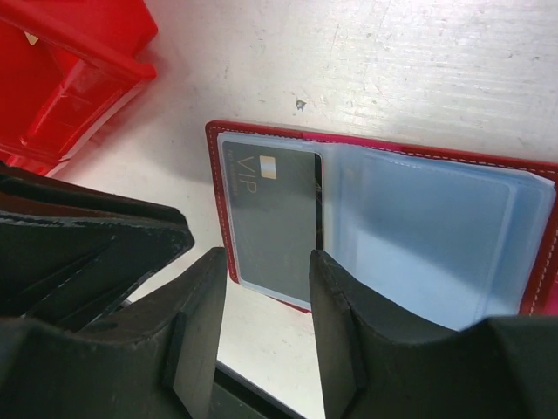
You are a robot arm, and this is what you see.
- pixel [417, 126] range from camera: 141 mm
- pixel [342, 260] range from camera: 181 mm
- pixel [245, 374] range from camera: 296 mm
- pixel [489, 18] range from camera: 115 mm
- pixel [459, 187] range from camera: 135 mm
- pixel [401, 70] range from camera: 136 mm
